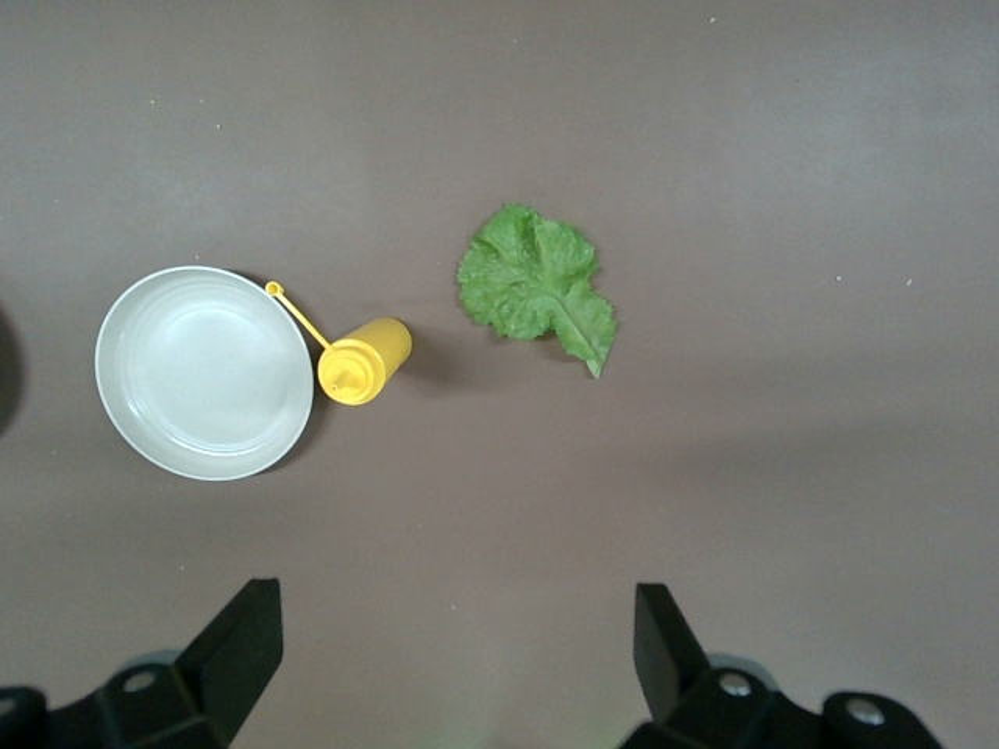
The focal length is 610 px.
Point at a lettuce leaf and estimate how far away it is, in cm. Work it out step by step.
Position in the image: (525, 269)
Opposite edges: (469, 250), (612, 313)
Apparent size = sqrt((612 - 469)^2 + (313 - 250)^2) = 156 px
Physical size ≈ 13.9 cm
Depth = focal length * physical size / apparent size = 610 * 13.9 / 156 = 54.4 cm
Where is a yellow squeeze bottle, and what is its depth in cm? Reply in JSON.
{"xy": [359, 362], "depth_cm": 40.9}
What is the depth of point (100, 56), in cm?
51.0
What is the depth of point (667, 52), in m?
0.504
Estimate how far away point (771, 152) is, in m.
0.519
